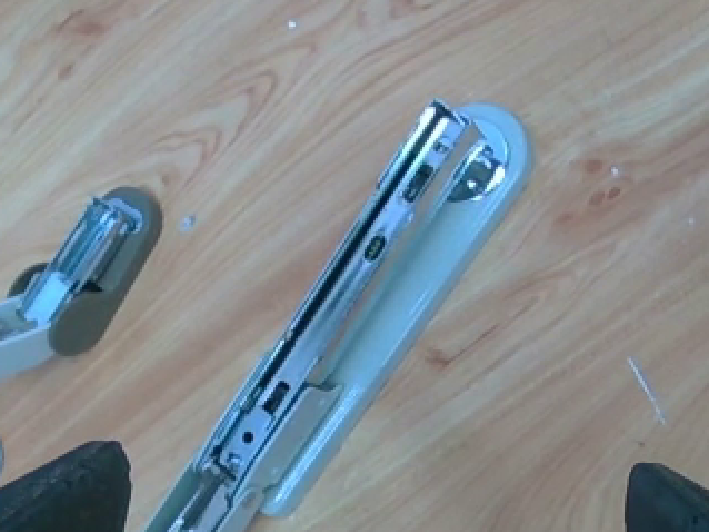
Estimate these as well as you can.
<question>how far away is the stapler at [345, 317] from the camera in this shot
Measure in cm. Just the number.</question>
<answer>27.0</answer>
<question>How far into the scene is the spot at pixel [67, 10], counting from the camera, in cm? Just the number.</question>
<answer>37.9</answer>
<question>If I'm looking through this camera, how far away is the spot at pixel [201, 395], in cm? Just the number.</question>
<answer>31.1</answer>
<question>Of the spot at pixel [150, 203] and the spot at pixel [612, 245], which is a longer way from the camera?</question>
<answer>spot at pixel [150, 203]</answer>
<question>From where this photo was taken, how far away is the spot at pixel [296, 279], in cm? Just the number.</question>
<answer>30.8</answer>
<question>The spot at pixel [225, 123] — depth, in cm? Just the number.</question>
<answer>33.6</answer>
